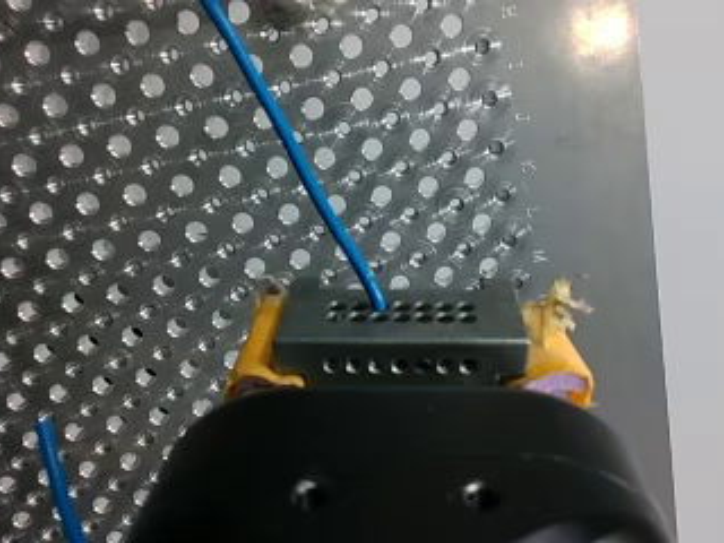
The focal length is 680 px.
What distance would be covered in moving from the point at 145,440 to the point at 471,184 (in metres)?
0.193

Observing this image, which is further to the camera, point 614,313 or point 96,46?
point 614,313

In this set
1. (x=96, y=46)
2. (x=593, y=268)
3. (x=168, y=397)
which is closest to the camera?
(x=96, y=46)

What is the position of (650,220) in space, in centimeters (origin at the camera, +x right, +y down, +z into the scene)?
(12.6, -2.2, 29.0)

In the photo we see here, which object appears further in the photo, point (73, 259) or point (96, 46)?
point (73, 259)

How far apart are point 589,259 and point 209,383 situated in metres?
0.181

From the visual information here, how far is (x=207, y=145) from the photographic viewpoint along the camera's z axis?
28.3cm

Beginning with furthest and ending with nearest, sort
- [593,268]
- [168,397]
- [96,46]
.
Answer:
1. [168,397]
2. [593,268]
3. [96,46]

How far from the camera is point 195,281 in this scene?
0.985 feet

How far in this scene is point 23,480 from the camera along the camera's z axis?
0.330 metres

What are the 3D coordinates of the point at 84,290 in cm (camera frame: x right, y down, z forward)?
(-12.0, 0.8, 30.2)

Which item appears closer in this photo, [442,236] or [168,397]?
[442,236]

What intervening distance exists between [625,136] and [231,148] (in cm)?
16.4

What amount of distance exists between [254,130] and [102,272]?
0.299 feet

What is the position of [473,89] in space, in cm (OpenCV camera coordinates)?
(4.6, -7.4, 27.5)

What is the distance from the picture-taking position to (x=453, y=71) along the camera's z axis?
27.3 centimetres

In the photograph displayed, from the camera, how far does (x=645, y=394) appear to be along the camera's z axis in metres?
0.314

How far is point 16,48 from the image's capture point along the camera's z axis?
0.898 ft

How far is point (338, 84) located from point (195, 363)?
0.458ft

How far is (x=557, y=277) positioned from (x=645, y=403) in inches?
3.11

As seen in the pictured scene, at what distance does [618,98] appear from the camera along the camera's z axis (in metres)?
0.275

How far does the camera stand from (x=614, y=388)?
0.313 meters

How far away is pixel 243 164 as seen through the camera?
28.5 cm
